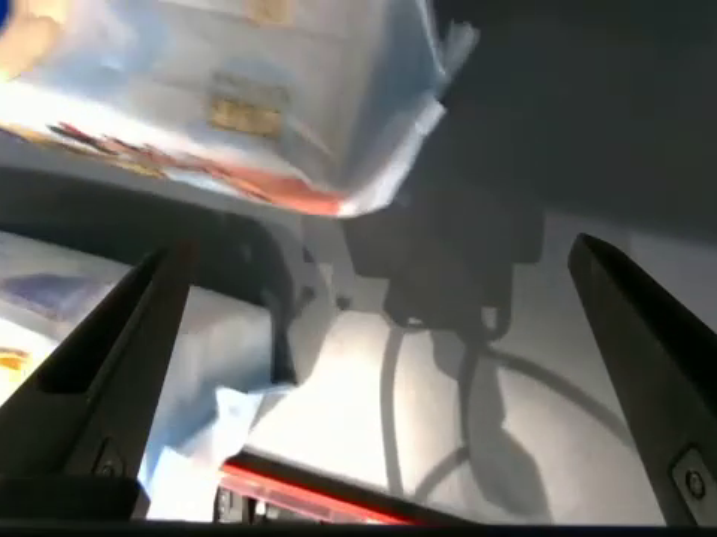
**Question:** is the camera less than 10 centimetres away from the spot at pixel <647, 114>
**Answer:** No.

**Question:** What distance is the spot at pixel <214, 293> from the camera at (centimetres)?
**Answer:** 22.3 centimetres.

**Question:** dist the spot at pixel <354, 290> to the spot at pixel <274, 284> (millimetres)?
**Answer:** 39 millimetres.

